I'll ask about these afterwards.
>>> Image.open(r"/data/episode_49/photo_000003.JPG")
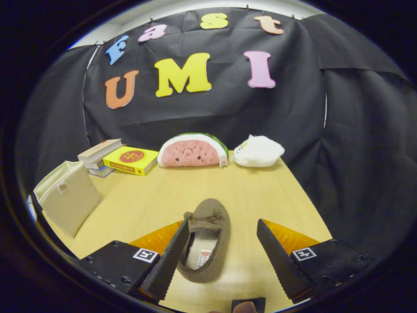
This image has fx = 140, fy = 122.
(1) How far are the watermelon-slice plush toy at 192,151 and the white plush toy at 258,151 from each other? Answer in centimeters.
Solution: 25.7 centimetres.
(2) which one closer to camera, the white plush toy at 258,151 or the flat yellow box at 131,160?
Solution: The white plush toy.
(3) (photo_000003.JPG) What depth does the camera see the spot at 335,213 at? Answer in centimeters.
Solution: 52.3 centimetres.
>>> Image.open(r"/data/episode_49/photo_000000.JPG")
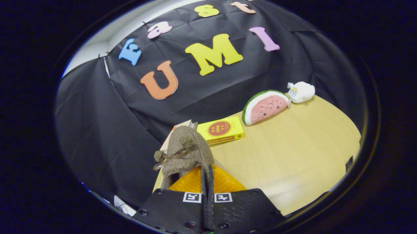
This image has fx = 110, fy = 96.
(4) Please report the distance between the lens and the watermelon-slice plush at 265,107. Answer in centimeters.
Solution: 51.0 centimetres.
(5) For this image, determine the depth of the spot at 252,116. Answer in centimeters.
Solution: 54.3 centimetres.
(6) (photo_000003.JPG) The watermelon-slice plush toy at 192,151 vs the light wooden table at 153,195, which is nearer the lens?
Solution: The light wooden table.
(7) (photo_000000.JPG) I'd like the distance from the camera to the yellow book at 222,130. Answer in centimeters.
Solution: 57.0 centimetres.
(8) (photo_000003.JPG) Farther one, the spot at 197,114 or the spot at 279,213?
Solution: The spot at 197,114.
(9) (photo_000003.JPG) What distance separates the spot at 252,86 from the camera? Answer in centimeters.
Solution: 69.0 centimetres.
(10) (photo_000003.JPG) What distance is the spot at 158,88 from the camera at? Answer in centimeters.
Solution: 76.4 centimetres.
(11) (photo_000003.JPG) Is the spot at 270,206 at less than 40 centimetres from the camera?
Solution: Yes.
